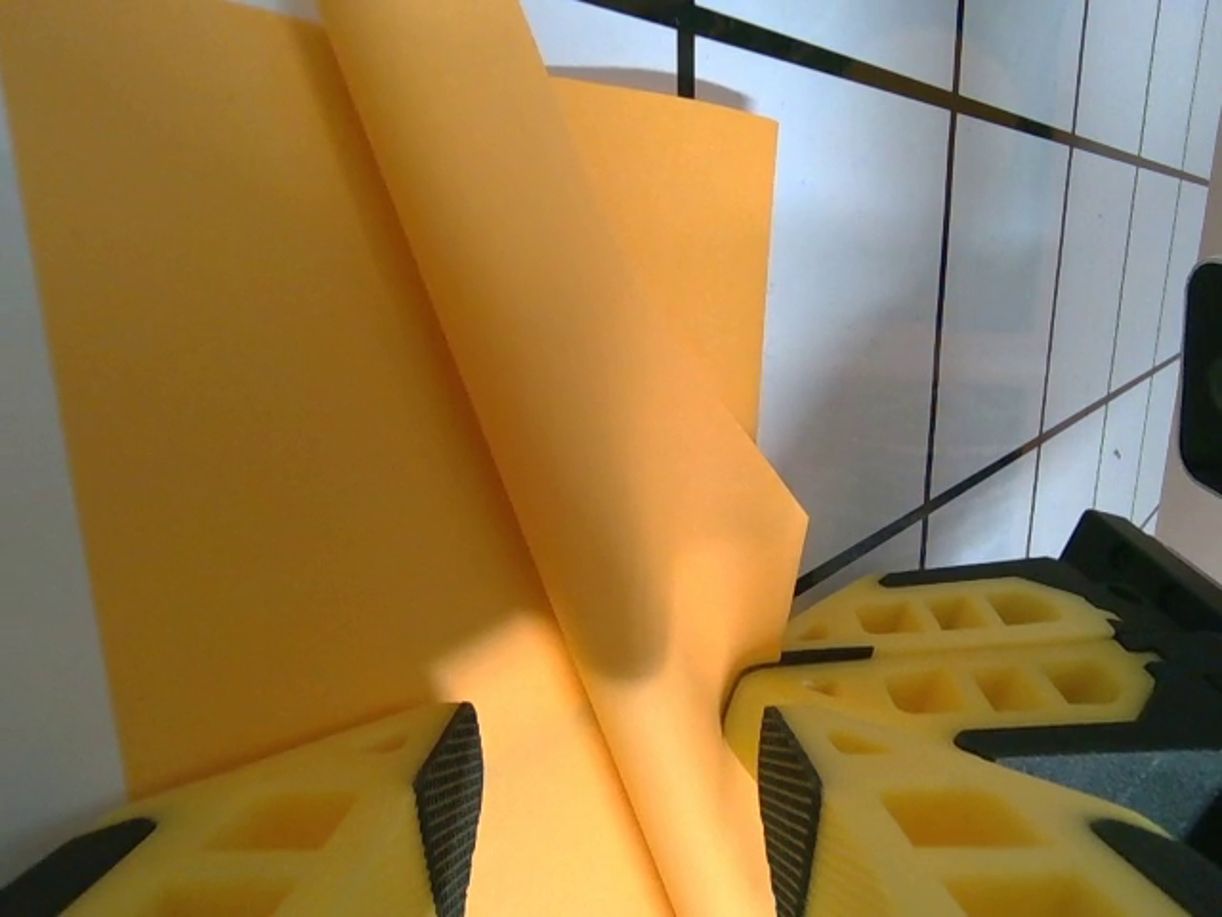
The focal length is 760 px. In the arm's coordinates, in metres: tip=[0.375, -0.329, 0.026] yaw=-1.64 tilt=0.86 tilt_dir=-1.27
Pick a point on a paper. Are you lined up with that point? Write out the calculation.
Paper: at (659, 524)
Where the gripper would land if lowered vertically: (530, 693)
Offset right in the picture ≈ 0.017 m
Offset up in the picture ≈ 0.022 m
Picture right, in the arm's axes = (cos(yaw), sin(yaw)) = (cos(-1.64), sin(-1.64)) = (-0.069, -0.998)
Picture up, in the arm's axes = (-sin(yaw), cos(yaw)) = (0.998, -0.069)
Move = offset right * picture right + offset up * picture up = 0.017 * (-0.069, -0.998) + 0.022 * (0.998, -0.069) = (0.021, -0.018) m
Target = tip + move = (0.375, -0.329) + (0.021, -0.018) = (0.396, -0.347) m
Length of the move = sqrt(0.021^2 + (-0.018)^2) = 0.028 m
Lined up (within 0.02 m)? 0.028 >= 0.02, so no
